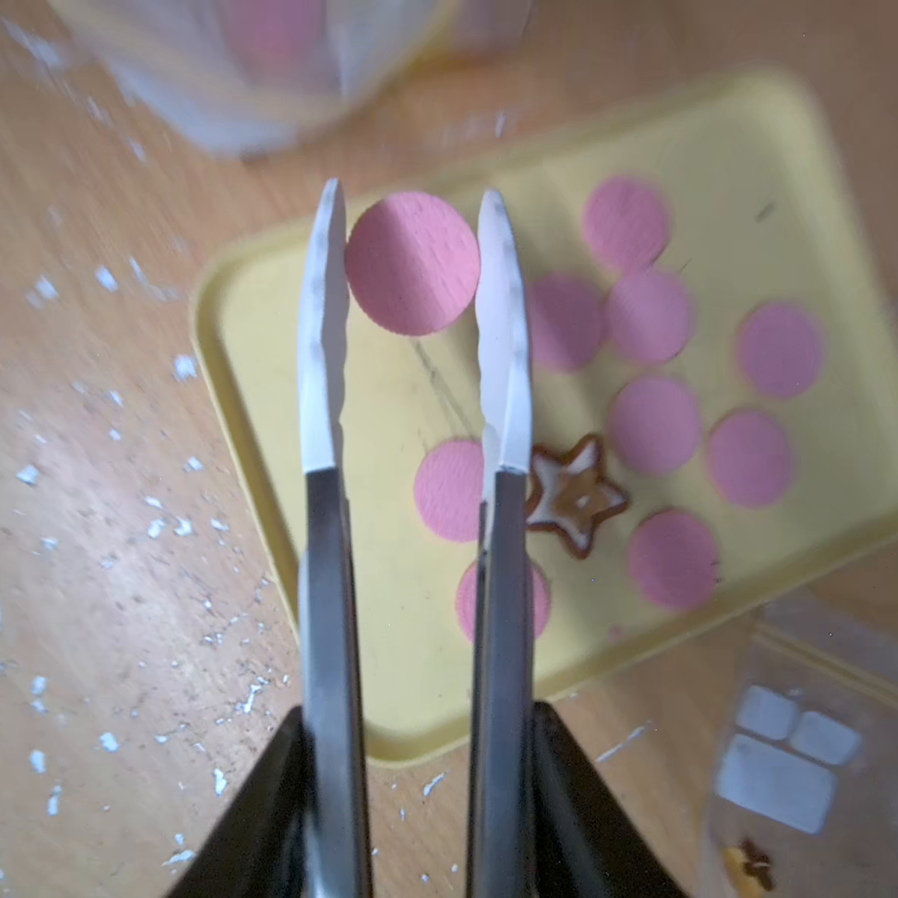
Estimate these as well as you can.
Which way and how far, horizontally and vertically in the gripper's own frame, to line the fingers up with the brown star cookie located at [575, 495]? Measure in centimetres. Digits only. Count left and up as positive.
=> [-7, -3]
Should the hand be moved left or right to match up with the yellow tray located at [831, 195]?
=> right
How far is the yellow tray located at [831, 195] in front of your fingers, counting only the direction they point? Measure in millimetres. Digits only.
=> 212
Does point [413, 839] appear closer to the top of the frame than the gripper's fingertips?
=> no
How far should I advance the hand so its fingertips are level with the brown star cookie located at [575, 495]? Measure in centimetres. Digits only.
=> 12
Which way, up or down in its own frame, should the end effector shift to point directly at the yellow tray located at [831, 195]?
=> up
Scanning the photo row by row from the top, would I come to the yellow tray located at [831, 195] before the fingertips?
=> yes
